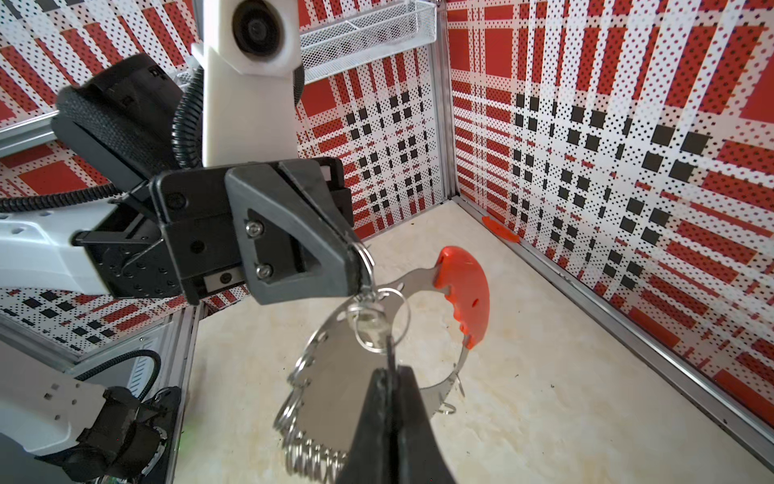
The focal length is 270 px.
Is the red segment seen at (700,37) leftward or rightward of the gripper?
right

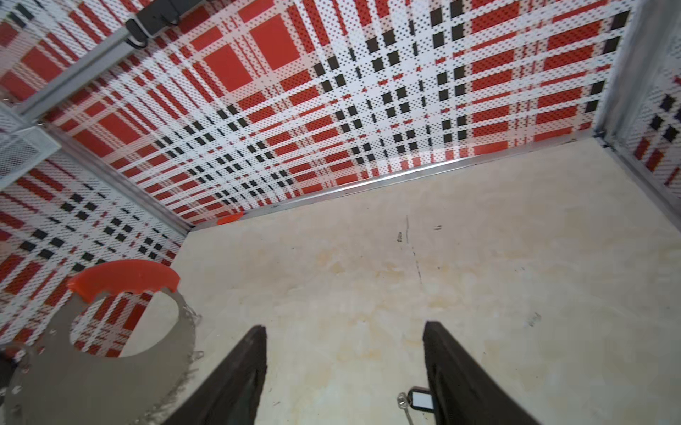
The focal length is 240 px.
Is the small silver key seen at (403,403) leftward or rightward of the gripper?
right

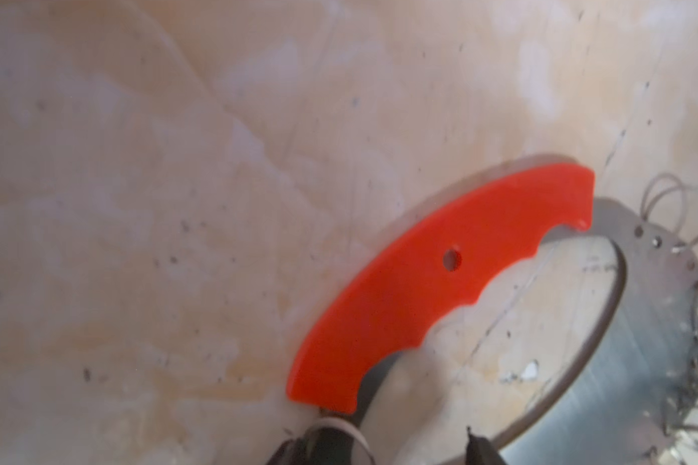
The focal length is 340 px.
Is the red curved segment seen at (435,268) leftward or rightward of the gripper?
right

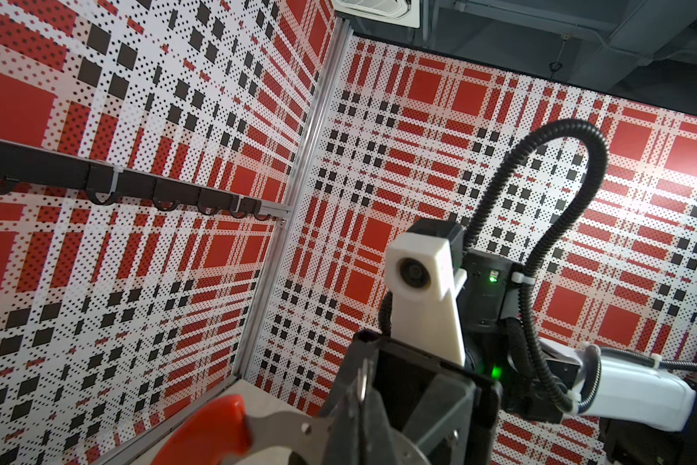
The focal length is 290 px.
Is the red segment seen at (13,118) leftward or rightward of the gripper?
left

